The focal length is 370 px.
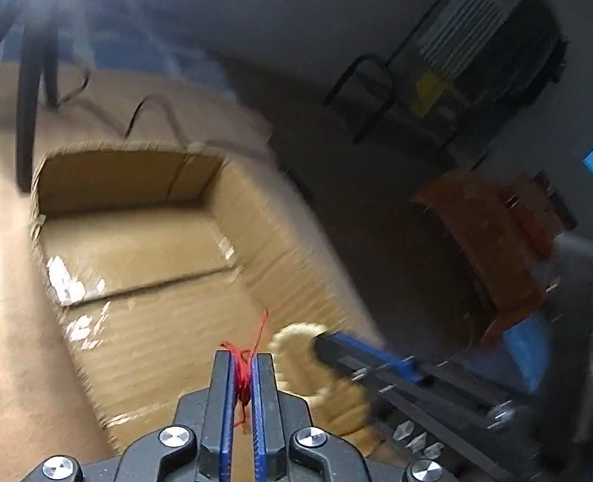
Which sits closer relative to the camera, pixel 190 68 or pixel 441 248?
pixel 190 68

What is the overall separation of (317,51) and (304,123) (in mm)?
557

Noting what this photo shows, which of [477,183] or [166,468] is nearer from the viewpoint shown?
[166,468]

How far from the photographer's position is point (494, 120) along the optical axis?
2.118m

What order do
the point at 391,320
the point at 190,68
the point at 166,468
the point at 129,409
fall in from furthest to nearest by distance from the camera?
the point at 391,320 > the point at 190,68 > the point at 129,409 > the point at 166,468

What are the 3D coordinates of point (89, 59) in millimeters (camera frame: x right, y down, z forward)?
(-278, -264, 421)

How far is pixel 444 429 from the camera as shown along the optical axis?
0.373 feet

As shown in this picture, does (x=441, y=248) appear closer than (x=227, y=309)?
No

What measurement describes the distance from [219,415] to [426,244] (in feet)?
4.850

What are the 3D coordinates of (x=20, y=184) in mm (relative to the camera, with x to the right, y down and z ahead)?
(-216, -50, 235)

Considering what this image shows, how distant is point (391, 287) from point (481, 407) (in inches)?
38.22

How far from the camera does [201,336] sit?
249 millimetres

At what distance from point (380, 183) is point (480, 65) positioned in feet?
3.575

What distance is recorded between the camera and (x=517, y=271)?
127.6 centimetres

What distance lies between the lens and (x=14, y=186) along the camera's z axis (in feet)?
0.766

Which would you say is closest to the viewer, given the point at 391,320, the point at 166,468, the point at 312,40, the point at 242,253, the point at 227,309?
the point at 166,468

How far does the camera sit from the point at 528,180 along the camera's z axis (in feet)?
5.006

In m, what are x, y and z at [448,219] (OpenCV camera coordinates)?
(0.641, -0.098, 1.484)

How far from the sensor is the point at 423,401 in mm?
135

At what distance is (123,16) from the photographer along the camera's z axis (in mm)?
592

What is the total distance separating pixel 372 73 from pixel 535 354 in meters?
1.565

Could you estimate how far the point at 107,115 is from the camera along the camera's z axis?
13.71 inches

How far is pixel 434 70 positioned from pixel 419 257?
1.076 meters
